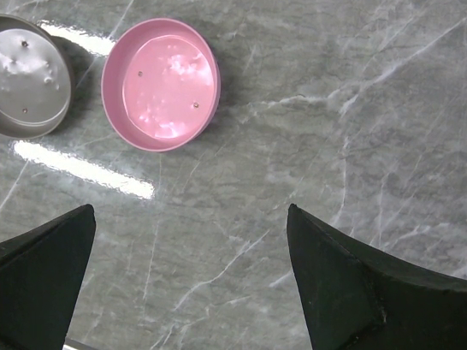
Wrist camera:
Q: how far to the grey lid from the fingertips
No need to be exact.
A: 0.28 metres
Q: how far to the pink container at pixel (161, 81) from the fingertips
No need to be exact.
A: 0.19 metres
